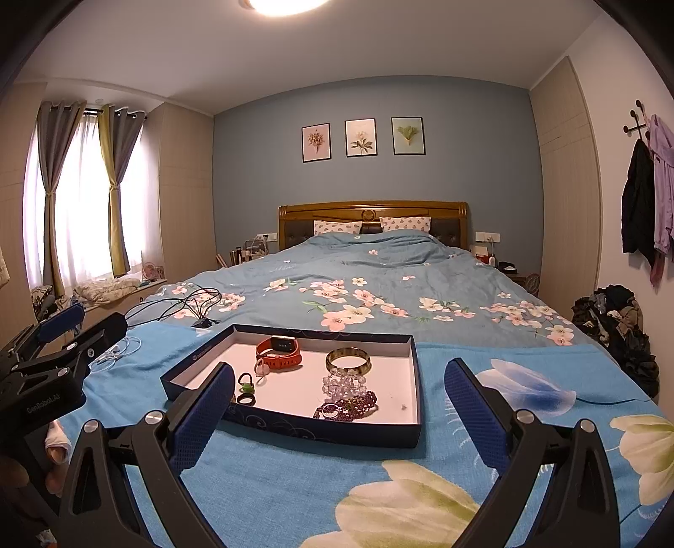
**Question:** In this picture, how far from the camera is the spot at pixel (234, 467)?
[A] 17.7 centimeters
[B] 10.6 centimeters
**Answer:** A

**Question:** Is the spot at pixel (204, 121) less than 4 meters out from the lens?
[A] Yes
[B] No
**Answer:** A

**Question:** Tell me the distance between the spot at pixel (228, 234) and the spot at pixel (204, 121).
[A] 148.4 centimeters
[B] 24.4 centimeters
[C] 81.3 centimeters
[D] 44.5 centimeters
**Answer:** A

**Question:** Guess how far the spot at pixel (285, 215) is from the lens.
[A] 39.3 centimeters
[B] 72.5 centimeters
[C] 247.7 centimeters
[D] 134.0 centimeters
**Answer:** C

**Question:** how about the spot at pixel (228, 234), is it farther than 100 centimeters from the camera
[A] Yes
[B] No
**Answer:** A

